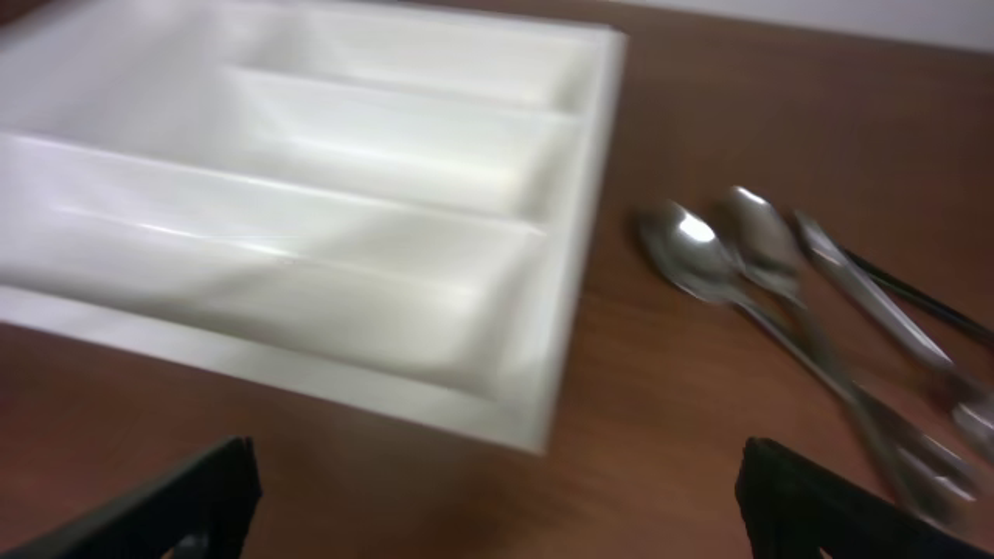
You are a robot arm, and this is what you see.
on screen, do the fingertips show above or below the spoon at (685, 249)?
Below.
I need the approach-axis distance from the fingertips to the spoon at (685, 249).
Around 7.8in.
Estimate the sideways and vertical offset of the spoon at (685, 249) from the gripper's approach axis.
4.3in to the right, 1.3in down.
